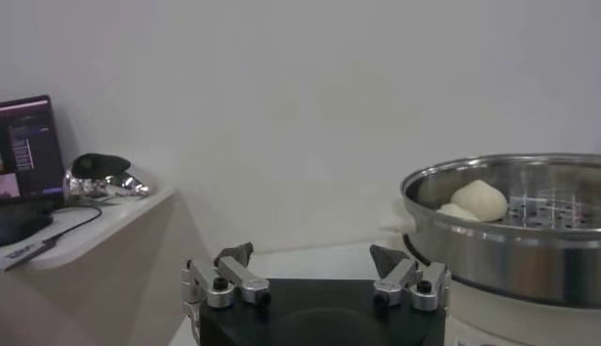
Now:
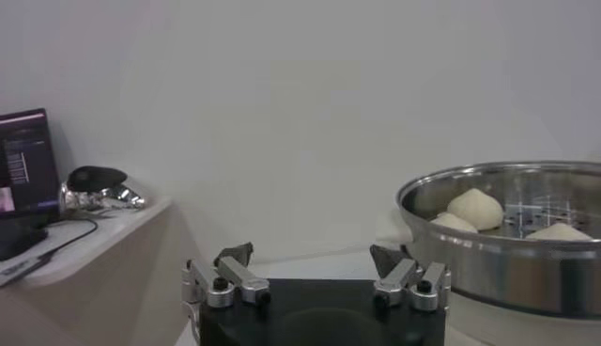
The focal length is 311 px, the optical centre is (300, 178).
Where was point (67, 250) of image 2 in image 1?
[71, 235]
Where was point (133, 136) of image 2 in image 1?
[137, 124]
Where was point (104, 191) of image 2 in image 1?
[108, 178]
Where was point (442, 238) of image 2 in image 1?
[446, 227]
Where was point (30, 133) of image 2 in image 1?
[35, 119]
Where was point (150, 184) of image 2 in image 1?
[154, 172]
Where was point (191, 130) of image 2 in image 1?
[194, 118]
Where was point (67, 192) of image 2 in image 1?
[71, 179]
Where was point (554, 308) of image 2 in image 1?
[556, 297]
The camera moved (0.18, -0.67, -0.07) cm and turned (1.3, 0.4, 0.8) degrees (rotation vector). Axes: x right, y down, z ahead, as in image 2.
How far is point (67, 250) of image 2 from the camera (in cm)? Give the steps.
In image 1: (71, 235)
Lens distortion: small
Without the rotation = (71, 235) rotated by (-1.3, -0.4, -0.8) degrees = (67, 246)
Disparity in y = 246 - 250 = -4 px, too small to triangulate
Estimated depth ~ 48.1 cm
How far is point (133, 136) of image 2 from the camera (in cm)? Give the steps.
In image 1: (137, 124)
Lens distortion: small
Without the rotation = (137, 124) rotated by (-1.3, -0.4, -0.8) degrees = (134, 133)
Disparity in y = 133 - 136 = -3 px, too small to triangulate
Estimated depth ~ 70.8 cm
